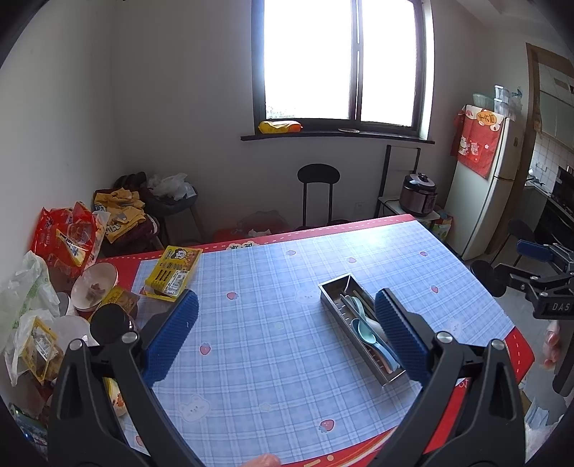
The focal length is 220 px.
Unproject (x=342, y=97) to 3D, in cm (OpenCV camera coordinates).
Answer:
(38.3, -92.8, 129.9)

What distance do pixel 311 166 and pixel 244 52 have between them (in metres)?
0.786

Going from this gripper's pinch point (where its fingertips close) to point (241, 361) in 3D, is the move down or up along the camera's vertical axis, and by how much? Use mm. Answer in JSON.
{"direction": "down", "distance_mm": 228}

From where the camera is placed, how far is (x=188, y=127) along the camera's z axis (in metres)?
1.066

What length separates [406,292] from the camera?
1.690 ft

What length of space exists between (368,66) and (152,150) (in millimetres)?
1557

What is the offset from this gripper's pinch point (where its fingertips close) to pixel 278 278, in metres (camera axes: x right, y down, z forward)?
(-0.021, 0.091, 0.445)

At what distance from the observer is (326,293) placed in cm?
48.5

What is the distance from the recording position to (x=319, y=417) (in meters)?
0.284

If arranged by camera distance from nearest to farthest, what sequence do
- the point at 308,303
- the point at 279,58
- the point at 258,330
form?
the point at 258,330 < the point at 308,303 < the point at 279,58

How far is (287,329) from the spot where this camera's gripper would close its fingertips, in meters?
0.367

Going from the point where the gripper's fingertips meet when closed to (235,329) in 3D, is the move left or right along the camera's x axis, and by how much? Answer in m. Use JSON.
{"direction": "left", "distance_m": 0.114}

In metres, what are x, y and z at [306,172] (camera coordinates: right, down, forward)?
(0.112, -0.334, 1.231)

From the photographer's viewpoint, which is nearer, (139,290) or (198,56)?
(139,290)

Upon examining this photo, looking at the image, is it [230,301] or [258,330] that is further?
[230,301]

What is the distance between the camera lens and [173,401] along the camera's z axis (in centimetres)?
28.8

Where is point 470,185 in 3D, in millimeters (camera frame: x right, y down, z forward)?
(1574, -393, 1378)

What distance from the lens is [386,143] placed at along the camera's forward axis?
1418 millimetres

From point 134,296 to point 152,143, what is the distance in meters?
0.986

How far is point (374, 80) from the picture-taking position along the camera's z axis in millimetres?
1259

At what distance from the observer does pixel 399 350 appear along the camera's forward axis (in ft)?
0.259

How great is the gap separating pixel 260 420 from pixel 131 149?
1.408 meters

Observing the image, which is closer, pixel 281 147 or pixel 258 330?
pixel 258 330

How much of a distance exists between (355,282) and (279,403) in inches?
12.84

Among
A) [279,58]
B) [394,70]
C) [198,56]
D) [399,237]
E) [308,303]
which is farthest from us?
[394,70]

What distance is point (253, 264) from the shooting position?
0.618 m

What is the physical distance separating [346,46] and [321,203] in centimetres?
116.8
